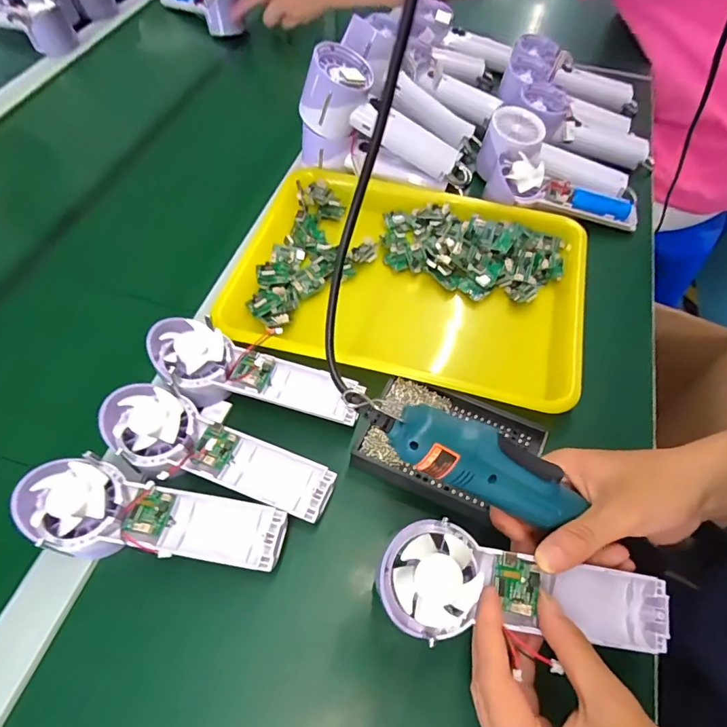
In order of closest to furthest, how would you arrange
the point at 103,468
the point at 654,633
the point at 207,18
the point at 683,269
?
the point at 654,633
the point at 103,468
the point at 207,18
the point at 683,269

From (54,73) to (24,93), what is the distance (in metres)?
0.06

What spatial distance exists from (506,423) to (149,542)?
282 millimetres

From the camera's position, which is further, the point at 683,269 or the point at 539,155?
the point at 683,269

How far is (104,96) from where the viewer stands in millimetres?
809

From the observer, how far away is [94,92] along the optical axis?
31.54 inches

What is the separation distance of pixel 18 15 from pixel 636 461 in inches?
37.79

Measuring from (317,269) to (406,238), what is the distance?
0.10 metres

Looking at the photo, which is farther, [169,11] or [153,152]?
[169,11]

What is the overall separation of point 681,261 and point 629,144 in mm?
568

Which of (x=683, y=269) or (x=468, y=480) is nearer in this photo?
(x=468, y=480)

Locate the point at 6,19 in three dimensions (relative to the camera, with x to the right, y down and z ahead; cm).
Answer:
(-50.6, -48.3, 71.7)

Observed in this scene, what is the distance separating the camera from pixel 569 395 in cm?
37.7

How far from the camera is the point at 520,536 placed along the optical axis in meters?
0.28

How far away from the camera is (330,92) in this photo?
472 mm

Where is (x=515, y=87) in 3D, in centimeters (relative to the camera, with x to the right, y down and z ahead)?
(19.4, -34.7, 60.7)

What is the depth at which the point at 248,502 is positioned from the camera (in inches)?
12.61

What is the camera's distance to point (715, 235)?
37.52 inches

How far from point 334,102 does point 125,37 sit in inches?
20.92

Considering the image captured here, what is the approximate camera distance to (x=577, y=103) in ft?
1.95

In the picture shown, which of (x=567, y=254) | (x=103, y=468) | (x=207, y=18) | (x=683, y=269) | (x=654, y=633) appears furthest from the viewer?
(x=683, y=269)

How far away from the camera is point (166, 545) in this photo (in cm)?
30.7

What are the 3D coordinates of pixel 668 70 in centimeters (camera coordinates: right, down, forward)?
(46.3, -43.9, 71.6)
